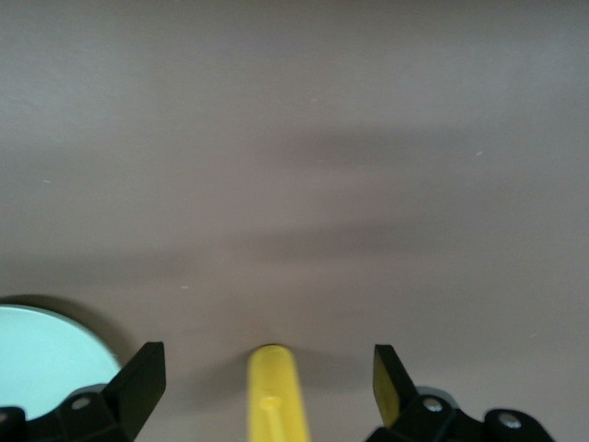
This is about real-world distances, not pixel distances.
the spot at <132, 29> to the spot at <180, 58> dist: 4.1 centimeters
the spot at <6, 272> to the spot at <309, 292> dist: 28.3 centimeters
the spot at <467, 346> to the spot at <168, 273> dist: 34.9 centimeters
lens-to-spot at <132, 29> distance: 27.8 centimeters
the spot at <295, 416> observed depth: 29.7 centimeters
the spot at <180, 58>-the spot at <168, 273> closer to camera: the spot at <180, 58>
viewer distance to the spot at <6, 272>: 32.1 centimeters
